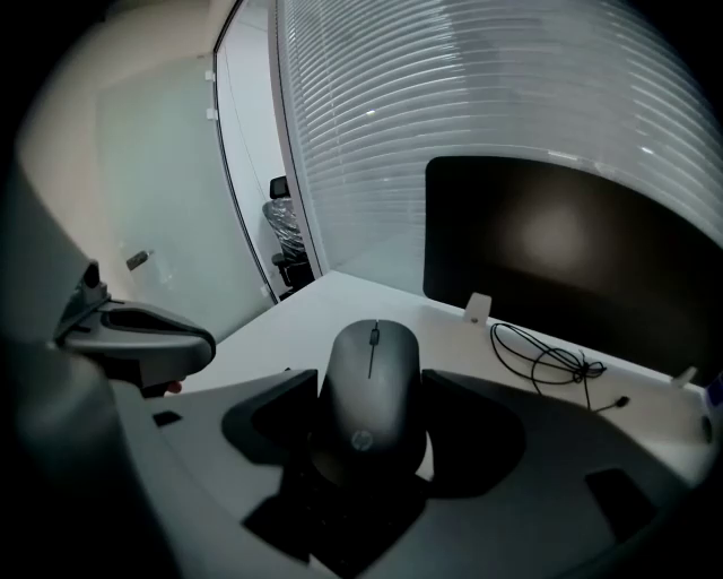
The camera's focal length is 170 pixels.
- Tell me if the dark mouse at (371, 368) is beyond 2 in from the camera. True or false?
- true
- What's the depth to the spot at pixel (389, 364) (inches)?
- 3.8 in
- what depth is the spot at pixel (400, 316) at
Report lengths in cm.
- 31.3 cm
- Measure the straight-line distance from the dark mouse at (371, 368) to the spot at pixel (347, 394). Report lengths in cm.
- 2.0 cm
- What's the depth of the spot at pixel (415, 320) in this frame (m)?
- 0.298 m
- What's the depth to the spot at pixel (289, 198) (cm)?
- 121.9 cm
